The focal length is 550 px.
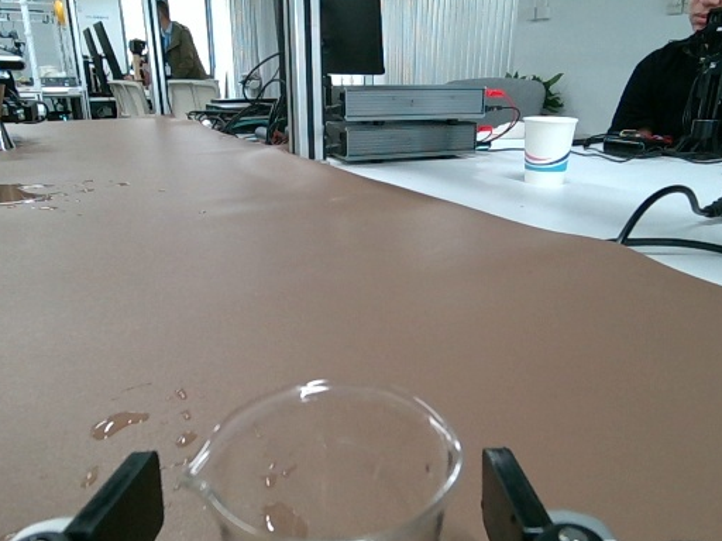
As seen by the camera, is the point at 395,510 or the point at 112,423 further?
the point at 112,423

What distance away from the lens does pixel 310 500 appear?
0.177m

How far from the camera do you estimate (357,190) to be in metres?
0.626

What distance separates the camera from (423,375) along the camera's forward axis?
249 millimetres

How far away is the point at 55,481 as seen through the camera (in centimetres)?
18.6

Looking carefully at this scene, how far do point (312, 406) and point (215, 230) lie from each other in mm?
289

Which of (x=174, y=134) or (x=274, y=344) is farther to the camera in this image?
(x=174, y=134)

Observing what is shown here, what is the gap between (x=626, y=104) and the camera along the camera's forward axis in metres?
1.297

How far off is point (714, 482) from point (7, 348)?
1.024ft

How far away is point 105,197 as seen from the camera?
1.986 feet

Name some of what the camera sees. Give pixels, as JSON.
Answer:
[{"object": "small clear cup", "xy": [322, 489]}]

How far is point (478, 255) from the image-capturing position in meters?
0.406

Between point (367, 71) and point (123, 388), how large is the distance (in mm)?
1032

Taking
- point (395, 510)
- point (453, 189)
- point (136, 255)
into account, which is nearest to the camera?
point (395, 510)

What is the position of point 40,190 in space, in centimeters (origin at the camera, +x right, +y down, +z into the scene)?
(-38.1, -9.5, 64.1)

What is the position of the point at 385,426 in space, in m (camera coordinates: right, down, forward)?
(0.010, 0.060, 0.213)

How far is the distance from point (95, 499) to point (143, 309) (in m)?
0.212

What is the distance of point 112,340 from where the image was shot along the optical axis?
0.284 m
